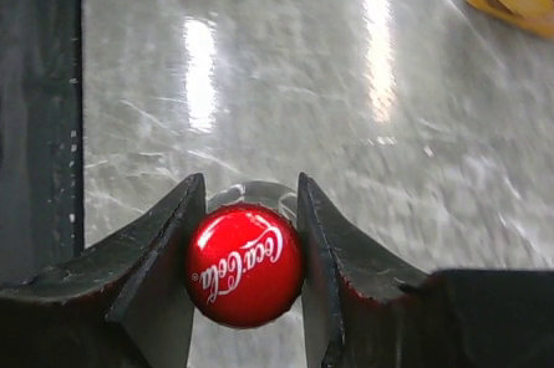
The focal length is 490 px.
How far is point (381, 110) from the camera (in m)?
0.35
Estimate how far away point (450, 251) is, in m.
0.34
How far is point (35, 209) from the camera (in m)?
0.37
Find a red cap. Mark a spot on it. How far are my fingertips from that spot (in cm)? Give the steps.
Where the fingertips would meet: pixel (249, 186), depth ≈ 14.9 cm
Red cap: pixel (245, 265), depth ≈ 8.1 cm
Ahead = object depth - fingertip depth = 8.1 - 14.9 = -6.8 cm
Right of the fingertips ≈ 0.2 cm
Down from the fingertips ≈ 0.5 cm
Straight-line distance = √(ahead² + right² + down²) = √((-6.8)² + 0.2² + 0.5²) = 6.8 cm
